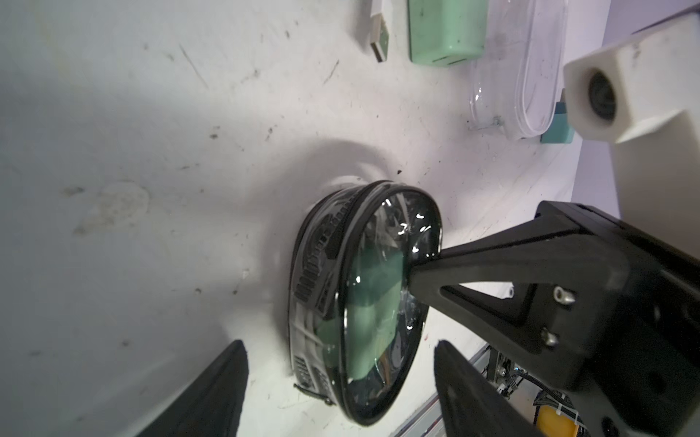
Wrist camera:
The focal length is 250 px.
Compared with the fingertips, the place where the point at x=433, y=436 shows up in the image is lower.
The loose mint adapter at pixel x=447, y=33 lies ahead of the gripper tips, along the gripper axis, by 8.0 centimetres.
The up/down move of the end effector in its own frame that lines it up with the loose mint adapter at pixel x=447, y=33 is 10.8 centimetres up.
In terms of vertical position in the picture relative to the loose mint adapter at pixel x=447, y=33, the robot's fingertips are further down.
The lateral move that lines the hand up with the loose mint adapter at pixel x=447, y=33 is 4.9 centimetres right.
